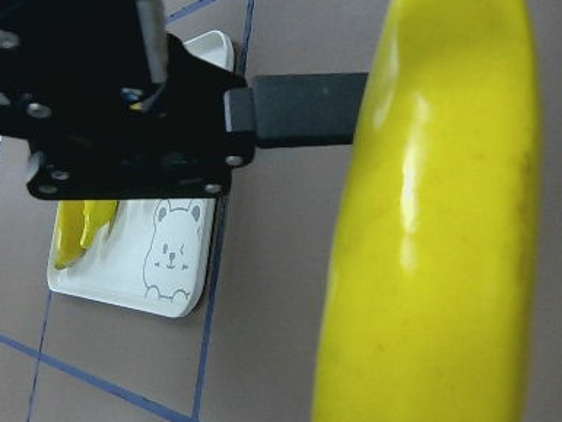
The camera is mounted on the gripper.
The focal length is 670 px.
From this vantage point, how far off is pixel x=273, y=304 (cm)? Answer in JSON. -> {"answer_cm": 51.0}
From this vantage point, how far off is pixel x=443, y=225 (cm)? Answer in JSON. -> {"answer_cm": 11.9}
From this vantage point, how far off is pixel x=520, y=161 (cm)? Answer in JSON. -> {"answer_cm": 12.4}
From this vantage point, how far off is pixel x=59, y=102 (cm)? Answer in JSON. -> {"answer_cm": 17.2}
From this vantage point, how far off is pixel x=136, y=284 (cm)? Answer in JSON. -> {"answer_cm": 69.8}
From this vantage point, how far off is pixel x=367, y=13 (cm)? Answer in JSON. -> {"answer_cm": 47.3}
